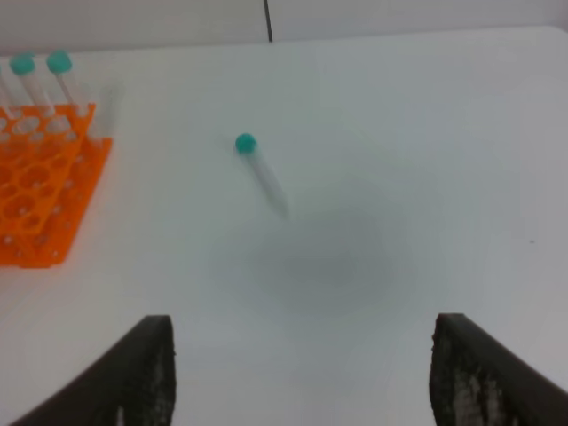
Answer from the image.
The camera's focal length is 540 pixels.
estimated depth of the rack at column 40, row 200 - 47.2 centimetres
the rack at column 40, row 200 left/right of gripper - Left
